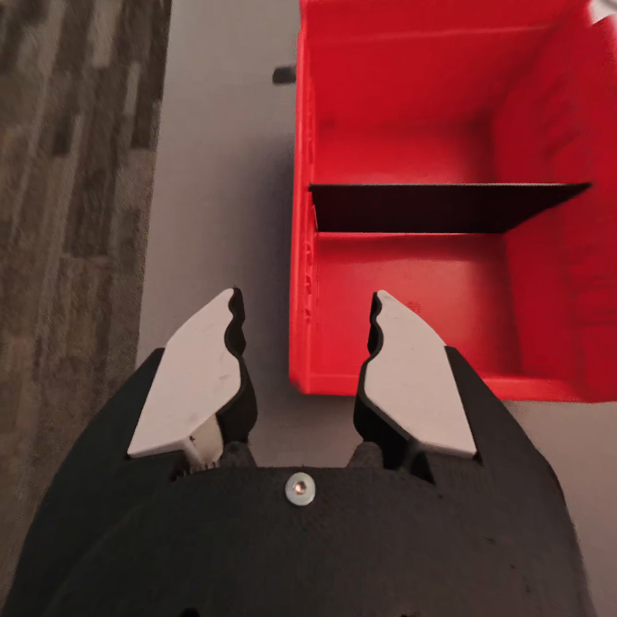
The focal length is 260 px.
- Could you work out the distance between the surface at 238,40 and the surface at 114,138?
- The distance is about 49.8 inches.
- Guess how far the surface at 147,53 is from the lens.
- I'd say 49.8 inches.
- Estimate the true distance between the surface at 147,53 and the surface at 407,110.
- Around 66.6 inches.
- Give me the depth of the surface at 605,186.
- Roughly 6.8 inches.
